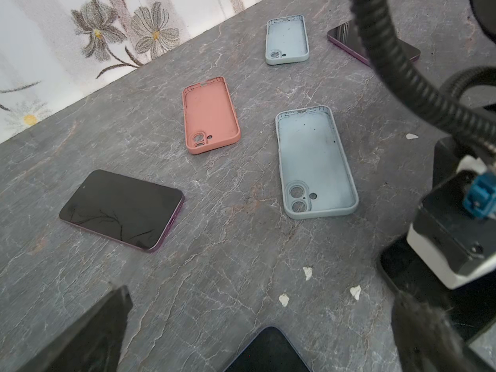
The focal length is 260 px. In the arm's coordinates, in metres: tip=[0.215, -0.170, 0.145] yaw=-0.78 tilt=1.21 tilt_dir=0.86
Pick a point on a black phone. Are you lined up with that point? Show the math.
Black phone: pixel (128, 209)
Going straight down, the gripper lands at: (290, 357)
Gap right in the picture ≈ -0.176 m
Gap up in the picture ≈ 0.135 m
Picture right, in the arm's axes = (cos(yaw), sin(yaw)) = (cos(-0.78), sin(-0.78)) = (0.711, -0.703)
Picture up, in the arm's axes = (-sin(yaw), cos(yaw)) = (0.703, 0.711)
Move = gap right · picture right + gap up · picture up = -0.176 · (0.711, -0.703) + 0.135 · (0.703, 0.711) = (-0.030, 0.220) m
Goal = tip + move = (0.215, -0.170) + (-0.030, 0.220) = (0.185, 0.050) m
Distance to move = √((-0.030)² + 0.220²) = 0.222 m
Lined up (within 0.02 m)? 0.222 ≥ 0.02, so no
